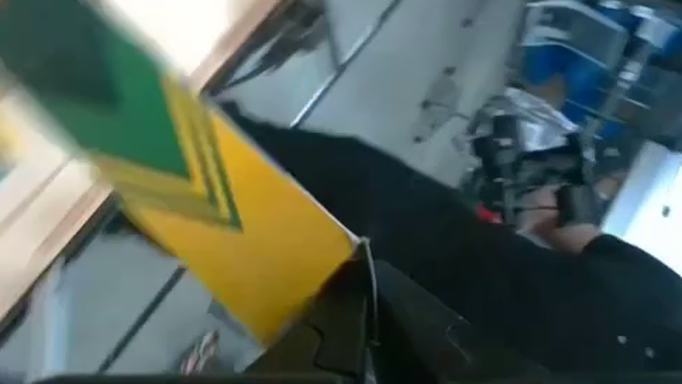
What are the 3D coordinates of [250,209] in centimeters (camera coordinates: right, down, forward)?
(-2.0, 0.4, 10.1)

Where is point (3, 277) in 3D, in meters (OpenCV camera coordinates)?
(-0.260, 0.066, 0.339)

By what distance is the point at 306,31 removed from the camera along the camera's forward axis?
43.9 centimetres

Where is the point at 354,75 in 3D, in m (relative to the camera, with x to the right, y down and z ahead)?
(0.070, -0.641, 2.533)

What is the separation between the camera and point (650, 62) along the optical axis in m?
4.18

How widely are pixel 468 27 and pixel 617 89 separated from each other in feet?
5.96

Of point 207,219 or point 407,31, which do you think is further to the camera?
point 407,31

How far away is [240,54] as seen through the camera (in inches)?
17.52

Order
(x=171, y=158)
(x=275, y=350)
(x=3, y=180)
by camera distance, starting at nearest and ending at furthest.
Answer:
(x=275, y=350) → (x=171, y=158) → (x=3, y=180)

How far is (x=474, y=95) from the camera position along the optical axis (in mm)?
4239

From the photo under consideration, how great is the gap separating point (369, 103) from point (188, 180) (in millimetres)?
2851

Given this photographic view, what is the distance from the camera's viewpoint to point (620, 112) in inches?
179.81

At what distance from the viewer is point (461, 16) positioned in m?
3.47

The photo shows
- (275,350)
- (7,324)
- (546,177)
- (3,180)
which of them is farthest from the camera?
(546,177)

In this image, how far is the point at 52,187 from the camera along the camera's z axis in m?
0.34

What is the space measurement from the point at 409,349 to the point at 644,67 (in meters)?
5.12

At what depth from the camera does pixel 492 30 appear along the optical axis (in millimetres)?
3921

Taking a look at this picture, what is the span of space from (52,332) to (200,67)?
25.3cm

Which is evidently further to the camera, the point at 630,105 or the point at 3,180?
the point at 630,105

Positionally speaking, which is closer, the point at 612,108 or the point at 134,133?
the point at 134,133

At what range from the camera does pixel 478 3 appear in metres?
3.60

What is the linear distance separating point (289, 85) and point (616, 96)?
3775 mm
